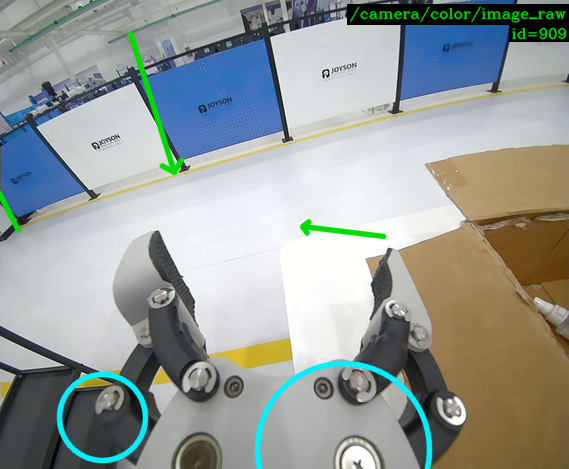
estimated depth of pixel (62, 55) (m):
3.7
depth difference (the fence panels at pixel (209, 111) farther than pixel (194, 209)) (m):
0.4
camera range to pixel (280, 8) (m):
3.5
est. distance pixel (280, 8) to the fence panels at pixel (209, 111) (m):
2.9
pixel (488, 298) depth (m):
0.2
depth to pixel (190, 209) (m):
2.1
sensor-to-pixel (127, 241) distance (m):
2.0
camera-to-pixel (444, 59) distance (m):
2.3
